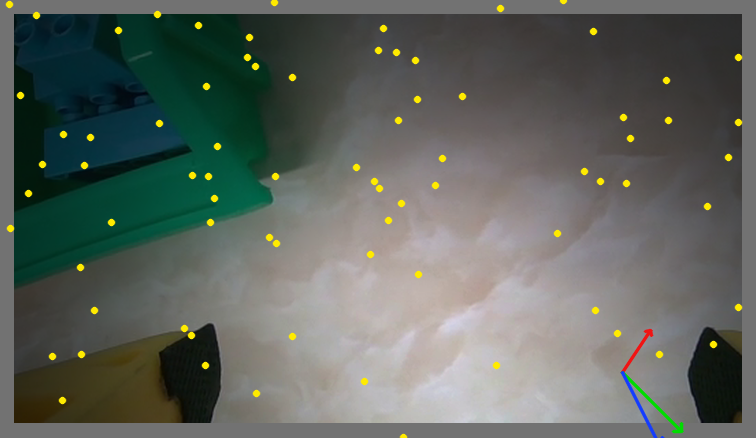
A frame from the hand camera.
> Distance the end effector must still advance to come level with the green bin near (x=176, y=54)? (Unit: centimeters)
8.5
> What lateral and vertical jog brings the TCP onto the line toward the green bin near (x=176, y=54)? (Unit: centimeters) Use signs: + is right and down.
-8.0, -3.1
